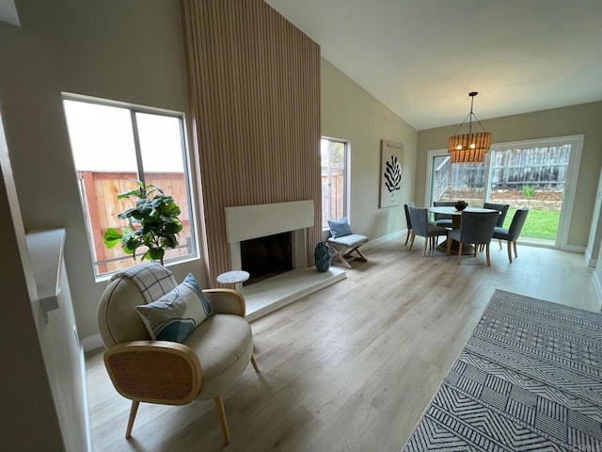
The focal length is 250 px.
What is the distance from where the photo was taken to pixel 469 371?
1.84m

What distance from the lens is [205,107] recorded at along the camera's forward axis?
2539mm

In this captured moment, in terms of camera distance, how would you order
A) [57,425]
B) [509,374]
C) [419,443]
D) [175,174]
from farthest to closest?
[175,174]
[509,374]
[419,443]
[57,425]

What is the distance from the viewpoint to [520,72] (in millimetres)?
3424

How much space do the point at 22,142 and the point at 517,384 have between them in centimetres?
388

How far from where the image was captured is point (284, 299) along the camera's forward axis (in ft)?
9.33

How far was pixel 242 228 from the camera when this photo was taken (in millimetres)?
2932

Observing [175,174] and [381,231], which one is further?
[381,231]

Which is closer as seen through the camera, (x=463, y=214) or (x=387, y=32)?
(x=387, y=32)

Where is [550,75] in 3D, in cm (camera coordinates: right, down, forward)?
(346, -208, 343)

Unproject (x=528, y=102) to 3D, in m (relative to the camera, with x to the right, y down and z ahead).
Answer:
(3.89, -2.12, 4.25)

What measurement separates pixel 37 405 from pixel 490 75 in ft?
16.9

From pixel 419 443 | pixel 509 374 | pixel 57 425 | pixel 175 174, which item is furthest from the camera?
pixel 175 174

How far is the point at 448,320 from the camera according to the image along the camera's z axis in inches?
98.2

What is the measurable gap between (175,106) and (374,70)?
9.90ft

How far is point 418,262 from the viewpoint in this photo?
424 centimetres

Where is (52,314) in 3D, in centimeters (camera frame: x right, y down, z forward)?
(-100, 35, 100)

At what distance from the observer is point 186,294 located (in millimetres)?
1635

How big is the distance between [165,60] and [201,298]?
2209mm

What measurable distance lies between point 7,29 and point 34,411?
97.1 inches

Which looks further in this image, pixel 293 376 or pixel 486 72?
pixel 486 72

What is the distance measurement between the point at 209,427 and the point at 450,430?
1402 mm

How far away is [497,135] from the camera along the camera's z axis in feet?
16.5
